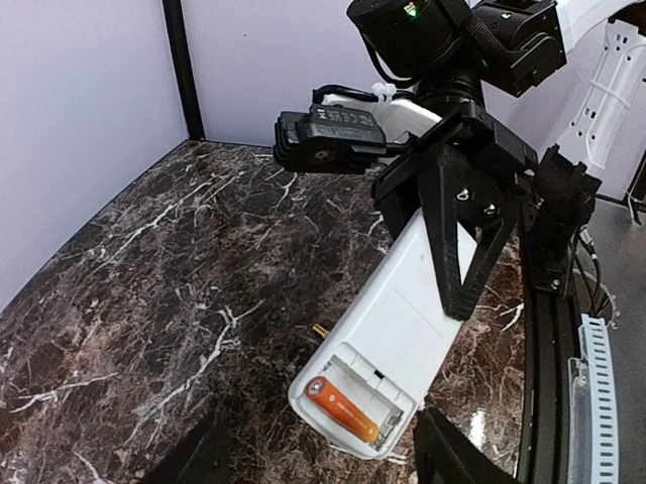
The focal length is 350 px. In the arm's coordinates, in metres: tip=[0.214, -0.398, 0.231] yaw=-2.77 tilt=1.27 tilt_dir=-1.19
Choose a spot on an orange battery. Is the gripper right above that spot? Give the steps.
Orange battery: pixel (321, 392)
Where the gripper would land: below the image
Gap right in the image ≈ -0.001 m
Gap up in the image ≈ 0.020 m
Image right, in the arm's axes = (cos(yaw), sin(yaw)) = (cos(-2.77), sin(-2.77)) = (-0.932, -0.363)
Image up, in the arm's axes = (-sin(yaw), cos(yaw)) = (0.363, -0.932)
Move = gap right × image right + gap up × image up = -0.001 × (-0.932, -0.363) + 0.020 × (0.363, -0.932) = (0.008, -0.018) m
New position = tip + move = (0.214, -0.398) + (0.008, -0.018) = (0.222, -0.416) m
Distance to move = √(0.008² + (-0.018)²) = 0.01970 m
Lined up (within 0.02 m)? 0.01970 < 0.02, so yes
